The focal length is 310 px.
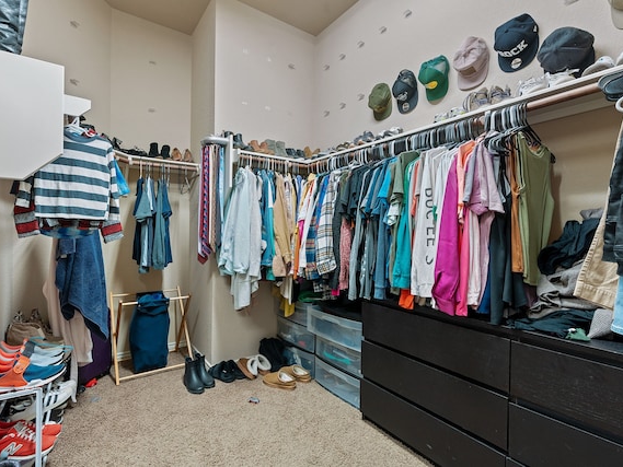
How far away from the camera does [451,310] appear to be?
1.39m

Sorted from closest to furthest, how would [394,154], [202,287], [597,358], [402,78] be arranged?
[597,358]
[394,154]
[402,78]
[202,287]

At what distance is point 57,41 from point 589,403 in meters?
3.65

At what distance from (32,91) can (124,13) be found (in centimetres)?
223

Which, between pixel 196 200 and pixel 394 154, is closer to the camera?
pixel 394 154

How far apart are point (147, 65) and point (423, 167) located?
113 inches

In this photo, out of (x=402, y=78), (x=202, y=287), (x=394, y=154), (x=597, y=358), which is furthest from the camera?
(x=202, y=287)

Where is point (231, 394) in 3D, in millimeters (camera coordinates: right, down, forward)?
(-576, 1161, 2210)

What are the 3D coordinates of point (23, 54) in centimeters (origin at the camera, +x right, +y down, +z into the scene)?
(-186, -116, 199)

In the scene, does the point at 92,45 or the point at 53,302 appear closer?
the point at 53,302

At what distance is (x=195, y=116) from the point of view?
303 cm

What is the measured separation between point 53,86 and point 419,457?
247cm

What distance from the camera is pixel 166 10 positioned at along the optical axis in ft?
9.20

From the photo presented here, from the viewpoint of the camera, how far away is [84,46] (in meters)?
2.49

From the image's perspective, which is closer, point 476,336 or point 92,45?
point 476,336

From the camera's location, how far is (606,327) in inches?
42.2

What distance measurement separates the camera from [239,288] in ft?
7.80

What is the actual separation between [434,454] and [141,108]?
351 centimetres

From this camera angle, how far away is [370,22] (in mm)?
2571

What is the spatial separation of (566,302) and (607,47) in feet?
3.79

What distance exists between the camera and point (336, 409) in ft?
6.70

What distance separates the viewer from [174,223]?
3052mm

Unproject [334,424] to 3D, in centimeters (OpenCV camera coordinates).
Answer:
(14, 117, 187)
